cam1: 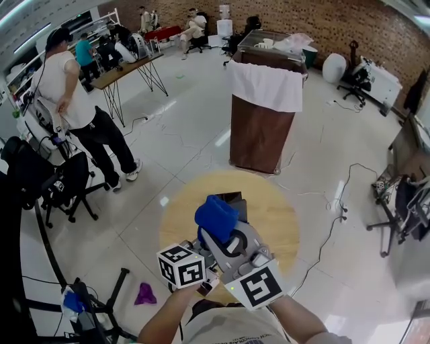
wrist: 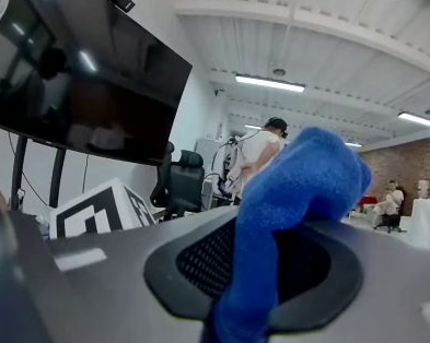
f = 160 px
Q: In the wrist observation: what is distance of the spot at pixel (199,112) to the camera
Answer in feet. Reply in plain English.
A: I'd say 11.0 feet.
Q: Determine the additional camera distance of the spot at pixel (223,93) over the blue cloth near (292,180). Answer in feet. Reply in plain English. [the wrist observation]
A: Looks like 12.6 feet.
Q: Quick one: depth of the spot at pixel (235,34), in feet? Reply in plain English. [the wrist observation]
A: That's 6.1 feet.
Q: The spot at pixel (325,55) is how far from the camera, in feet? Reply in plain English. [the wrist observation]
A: I'd estimate 5.3 feet.
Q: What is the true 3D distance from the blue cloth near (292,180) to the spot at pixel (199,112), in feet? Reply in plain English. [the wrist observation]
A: Approximately 11.5 feet.
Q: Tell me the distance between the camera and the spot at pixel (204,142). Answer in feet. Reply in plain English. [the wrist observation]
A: Roughly 11.4 feet.
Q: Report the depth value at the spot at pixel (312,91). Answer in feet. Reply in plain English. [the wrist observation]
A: Somewhere near 8.6 feet.
